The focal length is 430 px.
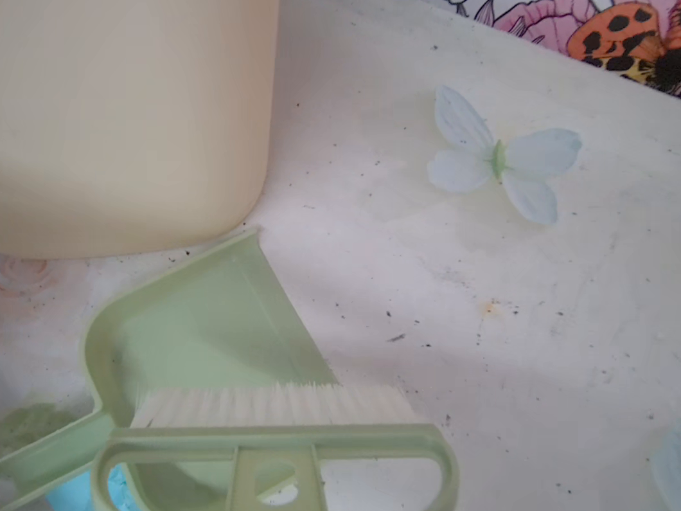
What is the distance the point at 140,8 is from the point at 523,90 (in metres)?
0.299

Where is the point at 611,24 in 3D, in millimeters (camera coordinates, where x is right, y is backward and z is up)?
(193, -377, 153)

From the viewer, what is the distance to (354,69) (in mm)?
342

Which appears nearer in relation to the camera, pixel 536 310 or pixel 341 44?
pixel 536 310

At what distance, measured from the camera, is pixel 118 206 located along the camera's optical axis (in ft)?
0.644

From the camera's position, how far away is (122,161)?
0.566ft

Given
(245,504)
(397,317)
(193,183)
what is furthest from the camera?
(397,317)

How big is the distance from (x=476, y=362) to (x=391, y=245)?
0.081 meters

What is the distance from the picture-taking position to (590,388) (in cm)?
25.7

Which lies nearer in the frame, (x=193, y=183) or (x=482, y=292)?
(x=193, y=183)

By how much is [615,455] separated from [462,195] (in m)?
0.164

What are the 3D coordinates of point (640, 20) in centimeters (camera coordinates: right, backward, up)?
(20.8, -36.9, 15.2)

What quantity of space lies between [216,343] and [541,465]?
0.184 meters

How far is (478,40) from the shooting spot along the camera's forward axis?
1.225 feet

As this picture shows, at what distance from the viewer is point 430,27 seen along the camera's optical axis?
37.3 centimetres

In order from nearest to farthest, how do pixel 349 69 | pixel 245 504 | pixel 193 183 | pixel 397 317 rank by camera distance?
pixel 245 504, pixel 193 183, pixel 397 317, pixel 349 69

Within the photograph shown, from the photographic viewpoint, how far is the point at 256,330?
0.782 ft

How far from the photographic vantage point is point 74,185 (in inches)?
6.91

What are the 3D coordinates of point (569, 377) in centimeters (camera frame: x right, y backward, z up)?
(12.7, -25.8, -6.7)

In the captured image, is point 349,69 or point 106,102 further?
point 349,69

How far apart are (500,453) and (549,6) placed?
31.6 cm

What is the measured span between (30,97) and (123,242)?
0.101 metres

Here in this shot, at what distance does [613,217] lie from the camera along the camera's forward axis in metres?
0.316
